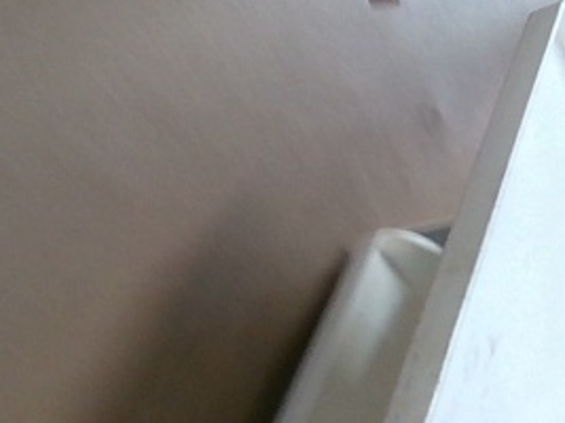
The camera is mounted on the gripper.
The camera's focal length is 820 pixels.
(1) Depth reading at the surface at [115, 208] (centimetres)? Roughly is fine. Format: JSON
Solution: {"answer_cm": 30}
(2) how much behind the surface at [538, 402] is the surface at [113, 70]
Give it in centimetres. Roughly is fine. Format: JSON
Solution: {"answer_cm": 8}
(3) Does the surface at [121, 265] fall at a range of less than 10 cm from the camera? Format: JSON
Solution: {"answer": false}
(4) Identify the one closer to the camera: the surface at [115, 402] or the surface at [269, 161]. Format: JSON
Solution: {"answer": "surface at [115, 402]"}
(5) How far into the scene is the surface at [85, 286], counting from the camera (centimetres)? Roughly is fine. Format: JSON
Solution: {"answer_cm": 28}
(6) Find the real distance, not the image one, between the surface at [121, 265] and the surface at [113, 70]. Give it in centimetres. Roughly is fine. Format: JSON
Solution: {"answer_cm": 7}
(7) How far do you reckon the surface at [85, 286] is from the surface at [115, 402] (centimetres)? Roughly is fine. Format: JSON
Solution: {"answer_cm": 4}
